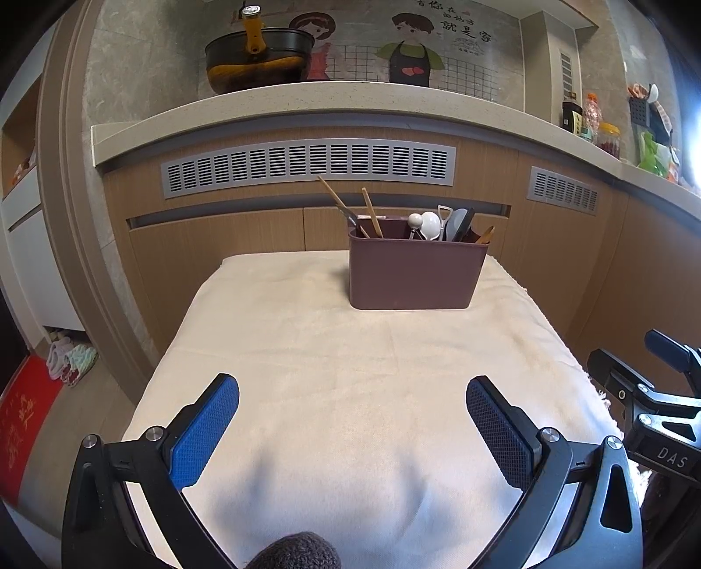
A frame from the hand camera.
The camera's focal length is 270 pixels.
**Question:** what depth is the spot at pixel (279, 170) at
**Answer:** The z-distance from the camera to the spot at pixel (279, 170) is 444 mm.

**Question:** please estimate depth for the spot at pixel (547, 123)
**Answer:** The spot at pixel (547, 123) is at a depth of 361 mm.

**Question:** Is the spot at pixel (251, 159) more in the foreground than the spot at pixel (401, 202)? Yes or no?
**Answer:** yes

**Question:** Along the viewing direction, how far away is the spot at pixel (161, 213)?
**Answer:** The camera sees the spot at pixel (161, 213) at a depth of 467 mm.

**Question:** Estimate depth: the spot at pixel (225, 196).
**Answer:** The spot at pixel (225, 196) is at a depth of 460 mm.

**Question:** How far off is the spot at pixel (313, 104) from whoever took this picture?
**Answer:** Relative to the camera, the spot at pixel (313, 104) sits at a depth of 364 mm.

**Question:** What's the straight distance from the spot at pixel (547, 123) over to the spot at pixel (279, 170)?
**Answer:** The estimated distance from the spot at pixel (279, 170) to the spot at pixel (547, 123) is 563 mm.

